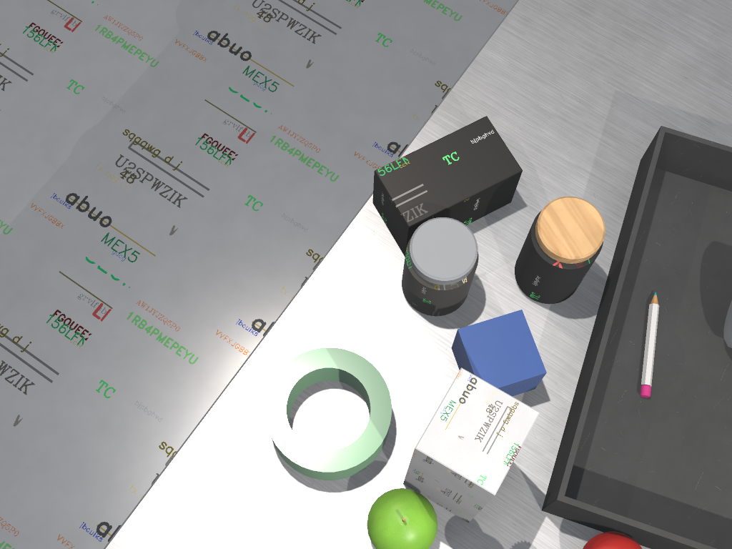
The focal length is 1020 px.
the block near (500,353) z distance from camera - 92.2 cm
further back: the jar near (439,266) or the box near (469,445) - The jar
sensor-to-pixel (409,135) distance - 179.7 cm
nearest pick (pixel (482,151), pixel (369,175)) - Pixel (482,151)
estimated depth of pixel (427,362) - 98.3 cm
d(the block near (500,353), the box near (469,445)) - 16.8 cm
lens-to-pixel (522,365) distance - 91.8 cm
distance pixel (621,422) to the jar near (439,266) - 23.6 cm
